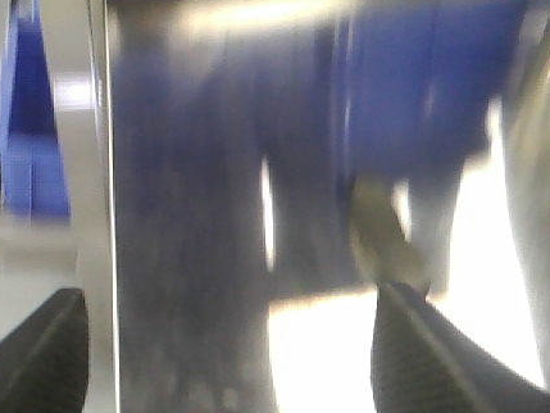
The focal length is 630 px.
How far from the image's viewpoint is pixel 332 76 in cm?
56.1

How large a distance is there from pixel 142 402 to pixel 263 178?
0.185 m

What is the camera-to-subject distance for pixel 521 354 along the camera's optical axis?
1.269 ft

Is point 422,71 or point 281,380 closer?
point 281,380

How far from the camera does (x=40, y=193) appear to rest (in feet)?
3.335

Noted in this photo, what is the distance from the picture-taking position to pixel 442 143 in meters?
0.516

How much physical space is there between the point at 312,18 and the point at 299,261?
31.8 cm

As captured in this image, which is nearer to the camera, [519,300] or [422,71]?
[519,300]

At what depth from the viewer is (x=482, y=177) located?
493 mm

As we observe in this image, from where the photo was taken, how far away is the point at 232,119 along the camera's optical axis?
0.498 m

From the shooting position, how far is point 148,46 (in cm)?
56.0

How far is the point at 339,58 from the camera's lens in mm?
584

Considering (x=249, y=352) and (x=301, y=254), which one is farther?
(x=301, y=254)

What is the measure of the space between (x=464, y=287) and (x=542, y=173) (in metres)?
0.150

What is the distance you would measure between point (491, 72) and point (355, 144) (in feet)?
0.630

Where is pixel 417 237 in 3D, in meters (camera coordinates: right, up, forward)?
(0.095, -0.021, 0.436)

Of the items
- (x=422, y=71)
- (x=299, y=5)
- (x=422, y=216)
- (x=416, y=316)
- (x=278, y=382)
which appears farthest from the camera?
(x=299, y=5)

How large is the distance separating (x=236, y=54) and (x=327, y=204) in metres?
0.197

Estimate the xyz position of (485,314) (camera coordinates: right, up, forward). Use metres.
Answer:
(0.127, -0.065, 0.402)

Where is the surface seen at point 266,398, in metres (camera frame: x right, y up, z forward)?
(-0.005, -0.099, 0.337)

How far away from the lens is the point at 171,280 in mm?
382

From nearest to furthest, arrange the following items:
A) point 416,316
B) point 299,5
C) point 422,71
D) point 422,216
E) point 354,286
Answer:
point 416,316, point 354,286, point 422,216, point 422,71, point 299,5

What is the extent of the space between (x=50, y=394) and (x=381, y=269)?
0.329m
